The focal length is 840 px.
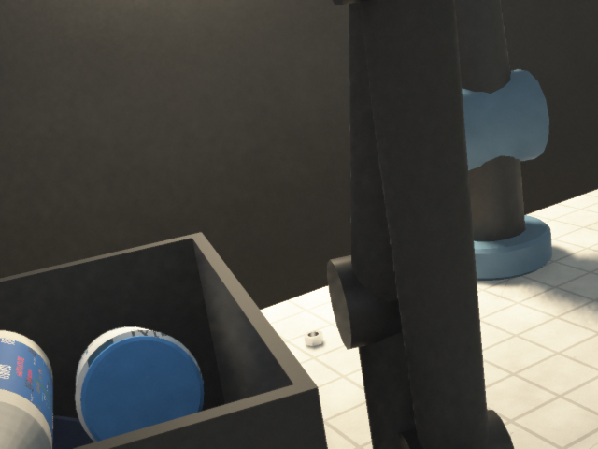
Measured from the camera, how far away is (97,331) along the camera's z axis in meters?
0.573

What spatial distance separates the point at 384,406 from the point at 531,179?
3.645ft

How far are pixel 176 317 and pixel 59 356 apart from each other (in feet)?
0.265

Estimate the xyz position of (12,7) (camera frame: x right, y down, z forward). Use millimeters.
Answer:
(-348, -263, 1035)

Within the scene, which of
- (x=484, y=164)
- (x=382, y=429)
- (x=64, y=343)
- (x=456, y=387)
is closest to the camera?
(x=456, y=387)

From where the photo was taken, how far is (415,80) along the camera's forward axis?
1.133 ft

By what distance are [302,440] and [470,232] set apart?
0.414 ft

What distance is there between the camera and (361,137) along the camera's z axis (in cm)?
38.9

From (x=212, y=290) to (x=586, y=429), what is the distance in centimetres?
28.0

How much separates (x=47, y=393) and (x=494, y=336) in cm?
41.5

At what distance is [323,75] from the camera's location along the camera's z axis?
4.143 ft

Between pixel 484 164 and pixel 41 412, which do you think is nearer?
pixel 41 412

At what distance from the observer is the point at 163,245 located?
0.572 meters

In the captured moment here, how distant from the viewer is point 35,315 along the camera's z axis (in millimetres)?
558

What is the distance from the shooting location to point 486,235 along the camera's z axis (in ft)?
2.867

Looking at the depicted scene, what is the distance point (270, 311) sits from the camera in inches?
34.47

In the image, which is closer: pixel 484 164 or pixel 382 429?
pixel 382 429

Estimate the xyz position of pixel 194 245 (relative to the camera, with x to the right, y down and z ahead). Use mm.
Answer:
(-70, 14, 572)

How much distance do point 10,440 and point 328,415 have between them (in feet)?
1.008

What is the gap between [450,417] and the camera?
43.9 cm

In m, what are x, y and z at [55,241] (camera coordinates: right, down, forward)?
(-0.318, 0.023, 1.113)

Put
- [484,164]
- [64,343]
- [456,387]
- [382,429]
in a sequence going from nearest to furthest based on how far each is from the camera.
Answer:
[456,387], [382,429], [64,343], [484,164]
